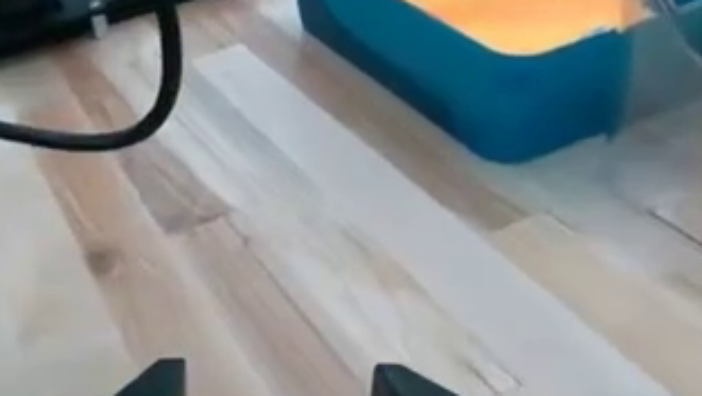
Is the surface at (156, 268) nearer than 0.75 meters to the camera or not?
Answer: yep
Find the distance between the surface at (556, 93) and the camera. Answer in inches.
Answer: 15.6
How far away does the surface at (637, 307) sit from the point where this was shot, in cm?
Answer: 33.2
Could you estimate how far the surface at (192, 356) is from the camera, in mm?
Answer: 304
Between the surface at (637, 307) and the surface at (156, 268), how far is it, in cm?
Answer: 21.5
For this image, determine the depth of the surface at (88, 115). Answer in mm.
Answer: 472
